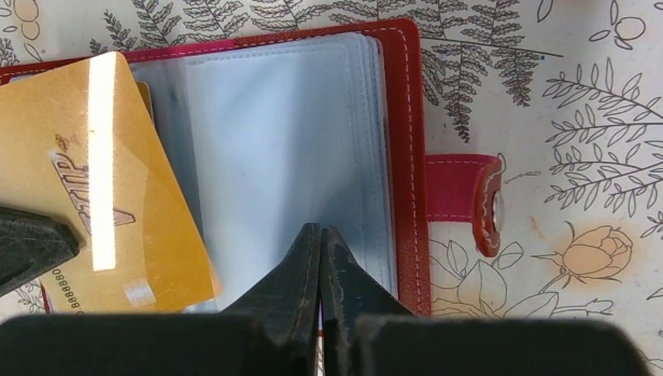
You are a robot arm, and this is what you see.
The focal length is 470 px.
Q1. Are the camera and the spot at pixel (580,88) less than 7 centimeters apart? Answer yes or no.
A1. No

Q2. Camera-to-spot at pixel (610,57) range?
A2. Roughly 12.8 centimeters

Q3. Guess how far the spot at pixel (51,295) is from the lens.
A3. Roughly 15.3 centimeters

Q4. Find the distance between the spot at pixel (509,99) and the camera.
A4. Roughly 13.6 centimeters

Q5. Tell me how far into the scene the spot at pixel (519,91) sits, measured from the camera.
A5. Roughly 13.5 centimeters

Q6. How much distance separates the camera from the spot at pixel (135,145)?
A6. Roughly 13.9 centimeters

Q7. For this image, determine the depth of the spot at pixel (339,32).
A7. Roughly 14.3 centimeters

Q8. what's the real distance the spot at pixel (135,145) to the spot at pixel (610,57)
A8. Roughly 13.9 centimeters

